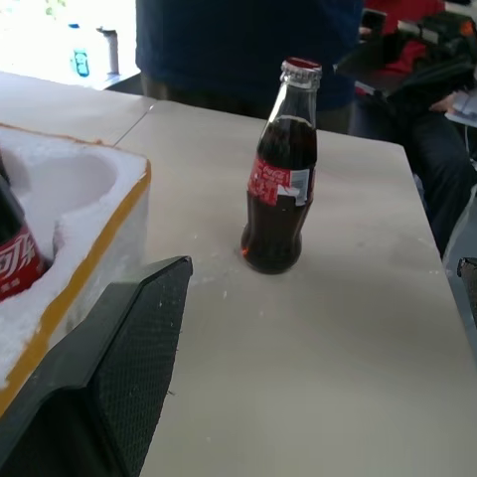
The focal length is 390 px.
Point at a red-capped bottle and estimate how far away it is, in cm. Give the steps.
Location: (282, 176)
Edges: (271, 272), (295, 58)
Size in the image = √((295 − 271)² + (272 − 58)²) = 215 px
Real size ≈ 17.1 cm
Depth = focal length × real size / size in the image = 390 × 17.1 / 215 = 31.0 cm
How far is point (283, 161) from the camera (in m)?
0.294
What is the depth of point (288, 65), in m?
0.279
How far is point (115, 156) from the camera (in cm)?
26.5
